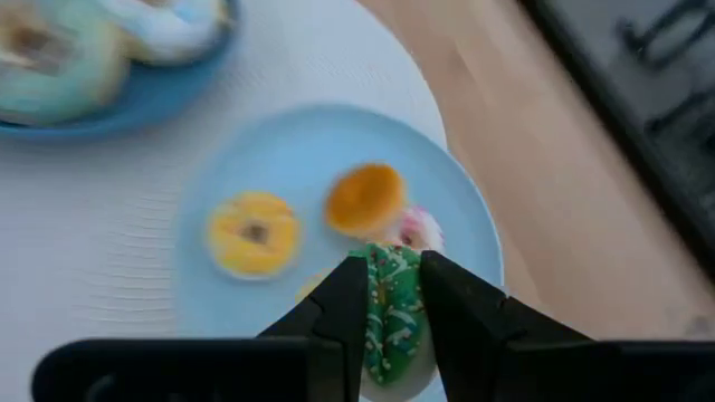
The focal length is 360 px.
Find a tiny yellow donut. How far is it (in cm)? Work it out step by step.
Position in the image: (254, 225)
Opposite edges: (208, 235), (299, 235)
Size in pixels = 299 − 208 = 91 px
Actual size ≈ 4.7 cm
Depth = focal length × actual size ÷ size in pixels = 360 × 4.7 ÷ 91 = 18.6 cm
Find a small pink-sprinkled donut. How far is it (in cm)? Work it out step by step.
Position in the image: (418, 232)
Opposite edges: (400, 222), (442, 237)
Size in pixels = √((442 − 400)² + (237 − 222)²) = 45 px
Actual size ≈ 2.6 cm
Depth = focal length × actual size ÷ size in pixels = 360 × 2.6 ÷ 45 = 20.8 cm
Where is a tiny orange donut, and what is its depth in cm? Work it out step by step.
Position in the image: (365, 202)
Opposite edges: (349, 234), (384, 164)
Size in pixels = √((384 − 349)² + (234 − 164)²) = 78 px
Actual size ≈ 4.7 cm
Depth = focal length × actual size ÷ size in pixels = 360 × 4.7 ÷ 78 = 21.7 cm
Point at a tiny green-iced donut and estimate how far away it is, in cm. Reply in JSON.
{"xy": [398, 363], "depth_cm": 9.0}
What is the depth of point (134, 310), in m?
0.177
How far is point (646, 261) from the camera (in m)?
0.290
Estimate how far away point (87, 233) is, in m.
0.186
